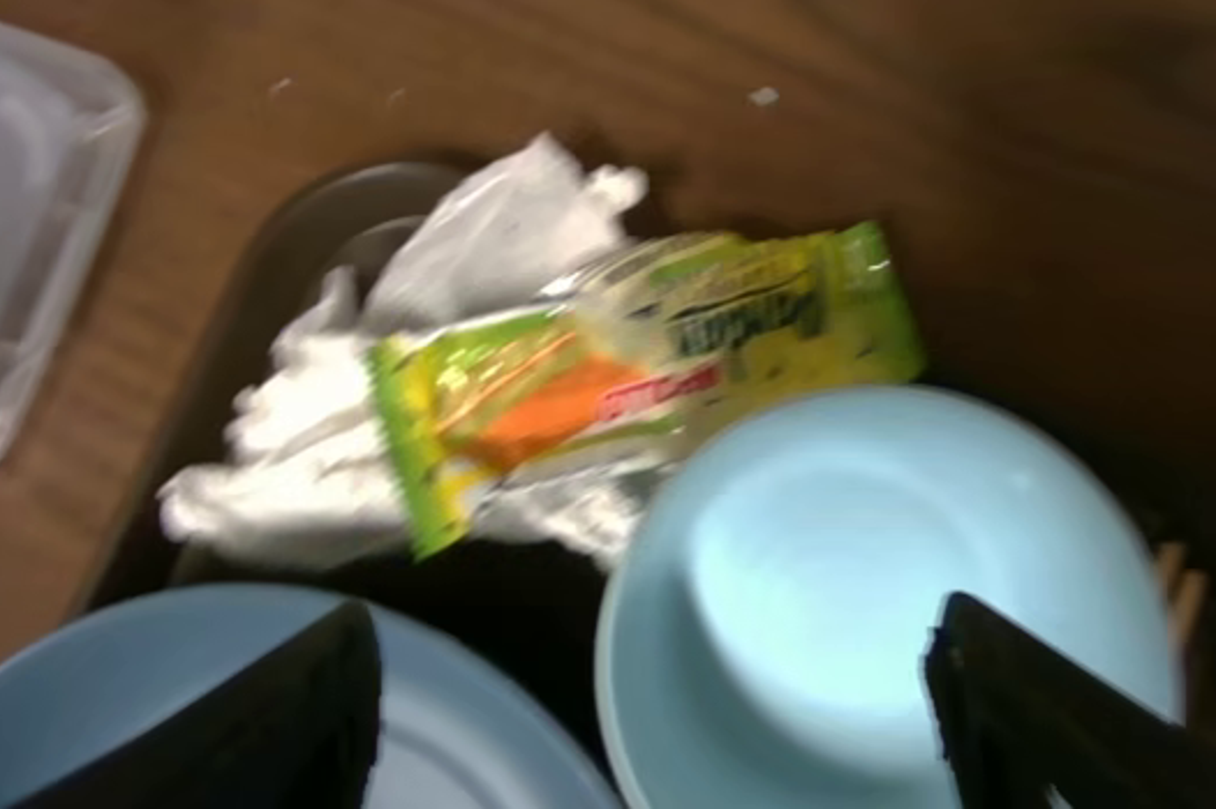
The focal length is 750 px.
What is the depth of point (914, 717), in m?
0.194
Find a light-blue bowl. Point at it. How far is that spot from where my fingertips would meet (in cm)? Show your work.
Where the fingertips would meet: pixel (641, 665), depth ≈ 9.5 cm
Light-blue bowl: pixel (877, 498), depth ≈ 19.4 cm
Forward = object depth − fingertip depth = 19.4 − 9.5 = 9.9 cm
Right of the fingertips ≈ 6.1 cm
Down from the fingertips ≈ -0.7 cm
Total distance = √(forward² + right² + down²) = √(9.9² + 6.1² + (-0.7)²) = 11.6 cm
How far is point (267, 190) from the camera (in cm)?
23.5
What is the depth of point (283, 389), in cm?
19.0
